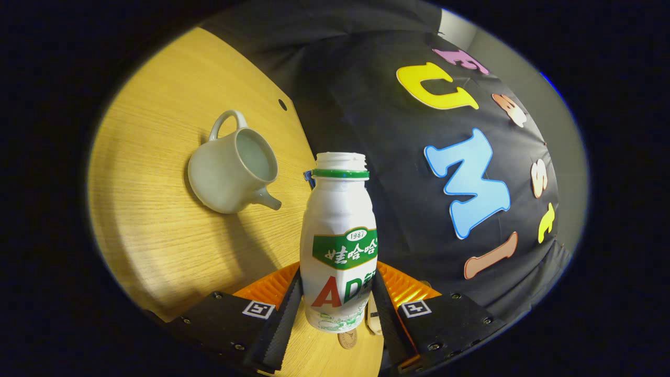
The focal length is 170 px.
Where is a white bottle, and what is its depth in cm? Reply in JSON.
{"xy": [338, 237], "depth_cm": 9.3}
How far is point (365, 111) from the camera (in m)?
0.531
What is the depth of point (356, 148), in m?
0.539
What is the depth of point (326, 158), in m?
0.101
